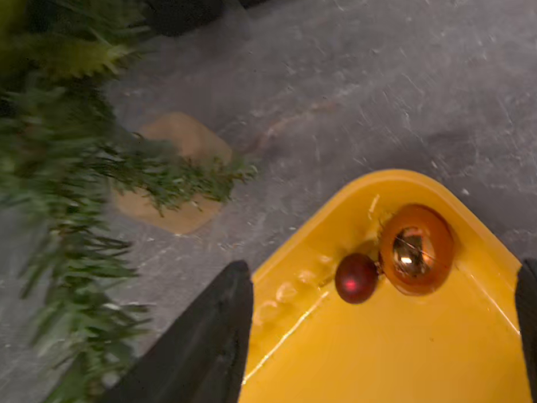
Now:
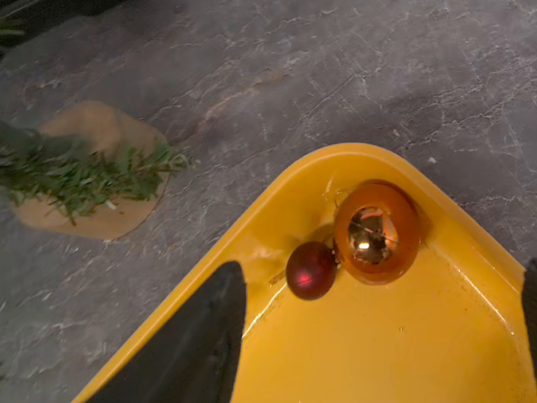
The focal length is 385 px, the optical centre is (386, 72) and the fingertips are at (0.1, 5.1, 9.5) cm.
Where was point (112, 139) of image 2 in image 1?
[195, 147]
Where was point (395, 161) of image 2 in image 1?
[438, 189]
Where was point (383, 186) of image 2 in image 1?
[424, 210]
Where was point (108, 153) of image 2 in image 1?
[193, 159]
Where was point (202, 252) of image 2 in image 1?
[262, 252]
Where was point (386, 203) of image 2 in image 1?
[426, 225]
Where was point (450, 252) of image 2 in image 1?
[478, 275]
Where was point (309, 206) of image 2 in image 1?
[357, 221]
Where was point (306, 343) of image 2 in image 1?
[348, 342]
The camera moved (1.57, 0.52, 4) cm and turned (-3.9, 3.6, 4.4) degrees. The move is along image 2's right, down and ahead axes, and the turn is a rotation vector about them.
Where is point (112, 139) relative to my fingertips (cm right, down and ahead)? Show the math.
In image 1: (195, 147)
Lens distortion: small
With the camera's turn undone = (195, 147) rotated by (3.9, -3.6, -4.4) degrees = (172, 138)
Shift in x = 172 − 112 = 60 px
Pixels from centre = 172 − 386 = -214 px
Depth = (focal length × move right − pixels from centre × move ahead) / shift = (385 × 1.57 − (-214) × 4) / 60 = (604.45 − (-856)) / 60 = 1460.45 / 60 = 24.3 cm
Right of the camera ≈ -17.3 cm
Down from the camera ≈ 4.0 cm
From the fingertips = (right, down, depth) − fingertips = (-17.3, 4.0, 24.3) − (0.1, 5.1, 9.5) = (-17.4, -1.1, 14.8) cm
Would the fingertips close on that exact spot? no
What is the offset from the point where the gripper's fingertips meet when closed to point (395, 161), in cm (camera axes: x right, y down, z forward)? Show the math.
In image 1: (438, 189)
Lens distortion: small
With the camera's turn undone = (438, 189) rotated by (3.9, -3.6, -4.4) degrees = (420, 157)
Shift in x = 420 − 395 = 25 px
Pixels from centre = 420 − 386 = 34 px
Depth = (focal length × move right − pixels from centre × move ahead) / shift = (385 × 1.57 − 34 × 4) / 25 = (604.45 − 136) / 25 = 468.45 / 25 = 18.7 cm
Right of the camera ≈ 0.4 cm
Down from the camera ≈ 4.1 cm
From the fingertips = (right, down, depth) − fingertips = (0.4, 4.1, 18.7) − (0.1, 5.1, 9.5) = (0.3, -1.0, 9.2) cm
Would the fingertips close on that exact spot? no
